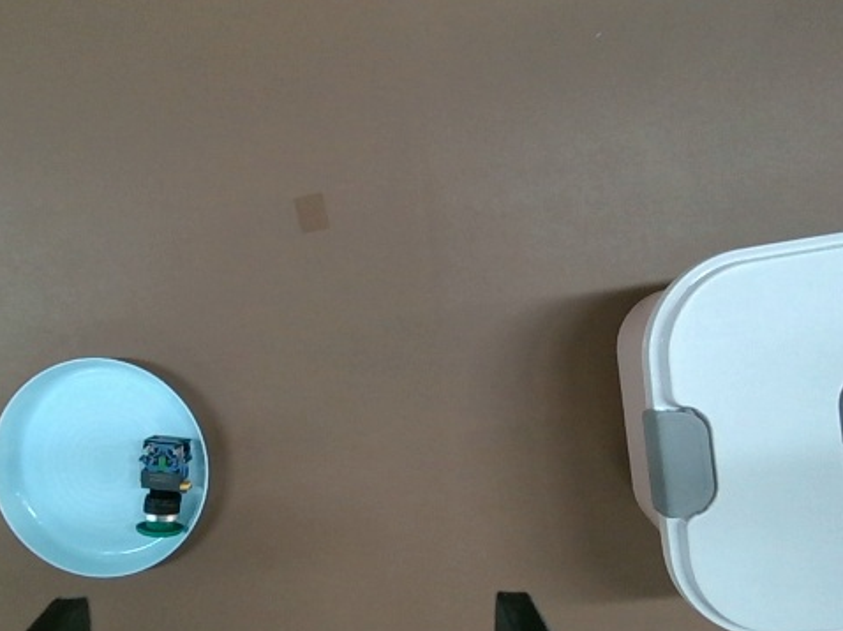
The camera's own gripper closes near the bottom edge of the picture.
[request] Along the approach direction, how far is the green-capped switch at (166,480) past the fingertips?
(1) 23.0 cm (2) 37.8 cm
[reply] 2
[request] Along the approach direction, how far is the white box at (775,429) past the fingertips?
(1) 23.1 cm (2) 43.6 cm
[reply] 1
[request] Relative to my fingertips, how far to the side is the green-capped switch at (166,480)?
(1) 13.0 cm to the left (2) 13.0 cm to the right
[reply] 1
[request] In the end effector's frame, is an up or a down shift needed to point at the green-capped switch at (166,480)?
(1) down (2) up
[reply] 1
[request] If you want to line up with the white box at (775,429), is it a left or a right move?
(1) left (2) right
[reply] 2
